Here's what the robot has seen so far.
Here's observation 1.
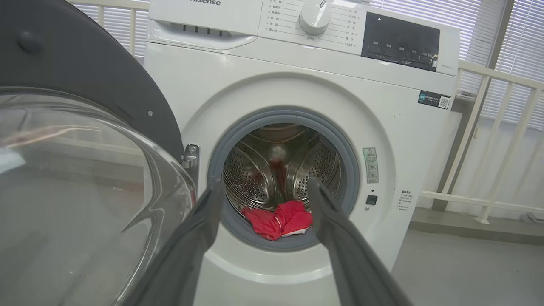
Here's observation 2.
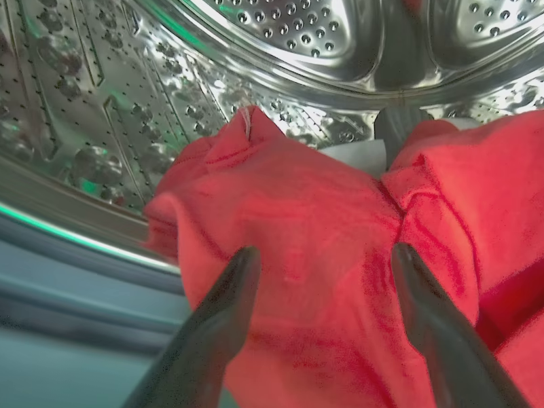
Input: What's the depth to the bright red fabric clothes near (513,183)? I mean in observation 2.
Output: 10.4 centimeters
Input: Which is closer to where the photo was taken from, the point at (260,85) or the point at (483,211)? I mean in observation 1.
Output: The point at (260,85)
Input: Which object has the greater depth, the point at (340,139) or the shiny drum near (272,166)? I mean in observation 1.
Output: The shiny drum near (272,166)
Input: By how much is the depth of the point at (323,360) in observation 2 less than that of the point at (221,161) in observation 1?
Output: 32.8 centimeters
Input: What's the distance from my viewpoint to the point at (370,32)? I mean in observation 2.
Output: 32.3 centimeters
